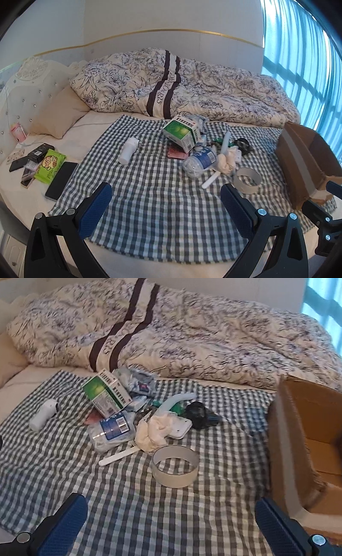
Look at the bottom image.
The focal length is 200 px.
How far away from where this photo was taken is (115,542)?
24.0cm

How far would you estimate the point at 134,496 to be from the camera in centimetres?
31.0

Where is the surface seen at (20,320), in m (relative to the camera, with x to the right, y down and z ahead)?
(-0.718, -0.489, 0.684)

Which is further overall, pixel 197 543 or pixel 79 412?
pixel 79 412

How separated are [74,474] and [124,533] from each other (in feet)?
0.505

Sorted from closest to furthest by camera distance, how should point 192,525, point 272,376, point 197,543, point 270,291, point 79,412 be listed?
point 197,543 → point 192,525 → point 79,412 → point 272,376 → point 270,291

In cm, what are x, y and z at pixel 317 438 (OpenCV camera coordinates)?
(36.3, 4.5, 40.2)

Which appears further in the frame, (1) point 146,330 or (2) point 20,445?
(1) point 146,330

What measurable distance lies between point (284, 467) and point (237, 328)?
0.743 m

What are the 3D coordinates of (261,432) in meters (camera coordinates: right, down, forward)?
(0.211, 0.033, 0.436)

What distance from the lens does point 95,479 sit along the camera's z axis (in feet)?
1.089

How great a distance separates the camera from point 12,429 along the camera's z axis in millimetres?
423

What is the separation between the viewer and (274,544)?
7.1 cm

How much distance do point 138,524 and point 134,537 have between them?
23mm

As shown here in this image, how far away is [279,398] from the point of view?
0.345m

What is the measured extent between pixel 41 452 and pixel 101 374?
0.761 ft

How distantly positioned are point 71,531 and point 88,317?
98.2 centimetres

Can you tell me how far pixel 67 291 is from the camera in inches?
31.19

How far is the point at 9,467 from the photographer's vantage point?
0.325 m

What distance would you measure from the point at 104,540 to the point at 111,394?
0.302m

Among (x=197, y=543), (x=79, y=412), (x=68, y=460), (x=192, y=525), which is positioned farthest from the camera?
(x=79, y=412)

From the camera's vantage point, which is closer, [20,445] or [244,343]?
[20,445]

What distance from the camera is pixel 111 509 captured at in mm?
285
